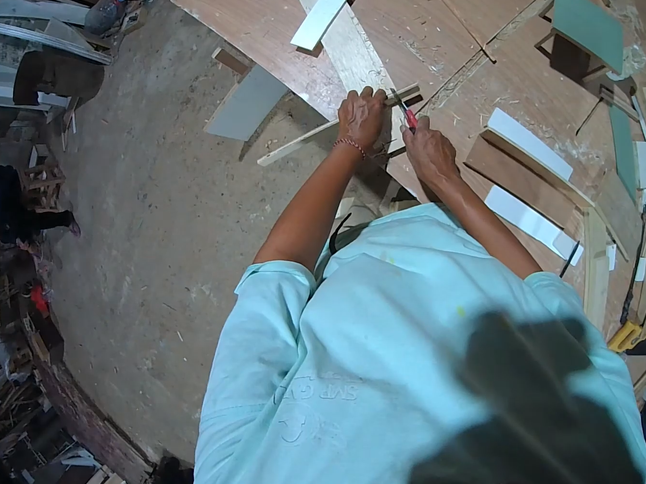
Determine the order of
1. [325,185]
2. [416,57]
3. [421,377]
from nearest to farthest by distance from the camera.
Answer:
[421,377], [325,185], [416,57]

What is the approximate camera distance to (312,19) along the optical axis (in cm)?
45.3

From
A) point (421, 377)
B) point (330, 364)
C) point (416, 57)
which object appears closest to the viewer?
point (421, 377)

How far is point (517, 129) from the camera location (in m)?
0.421

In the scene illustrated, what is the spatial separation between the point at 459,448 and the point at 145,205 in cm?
196.6

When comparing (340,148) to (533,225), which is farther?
(533,225)

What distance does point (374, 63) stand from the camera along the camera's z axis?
0.453 meters

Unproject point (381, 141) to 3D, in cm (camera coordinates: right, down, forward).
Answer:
(9.8, -17.4, 48.4)

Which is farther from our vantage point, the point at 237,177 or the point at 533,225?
the point at 237,177

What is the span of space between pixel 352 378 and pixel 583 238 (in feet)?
1.923

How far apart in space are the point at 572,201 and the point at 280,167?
3.836 ft

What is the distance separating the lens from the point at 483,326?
0.203m

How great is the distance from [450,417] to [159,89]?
1.995 metres

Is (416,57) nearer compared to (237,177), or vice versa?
(416,57)

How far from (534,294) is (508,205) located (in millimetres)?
300

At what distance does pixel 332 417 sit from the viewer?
6.66 inches

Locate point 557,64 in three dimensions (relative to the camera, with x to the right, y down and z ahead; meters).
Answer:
(0.461, -0.369, 0.378)

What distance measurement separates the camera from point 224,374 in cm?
20.5

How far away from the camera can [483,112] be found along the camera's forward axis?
1.455 feet

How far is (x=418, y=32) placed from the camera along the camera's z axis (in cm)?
43.7

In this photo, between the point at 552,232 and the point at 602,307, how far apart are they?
24.4cm

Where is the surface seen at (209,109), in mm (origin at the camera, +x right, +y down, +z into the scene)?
(-617, -676, 1362)

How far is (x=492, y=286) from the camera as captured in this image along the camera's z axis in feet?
0.755
